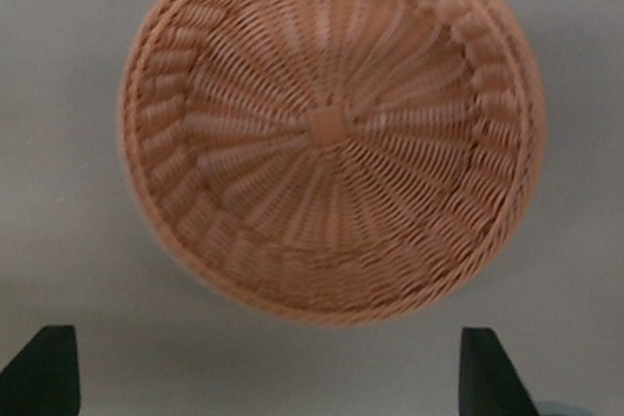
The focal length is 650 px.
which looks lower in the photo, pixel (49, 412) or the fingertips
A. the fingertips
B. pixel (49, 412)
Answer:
B
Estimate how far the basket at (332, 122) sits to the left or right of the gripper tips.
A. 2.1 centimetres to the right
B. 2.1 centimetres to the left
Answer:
A
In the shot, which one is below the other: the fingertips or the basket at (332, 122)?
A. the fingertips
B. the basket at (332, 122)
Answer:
A
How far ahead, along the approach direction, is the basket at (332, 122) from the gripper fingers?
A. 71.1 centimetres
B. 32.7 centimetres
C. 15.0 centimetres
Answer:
B
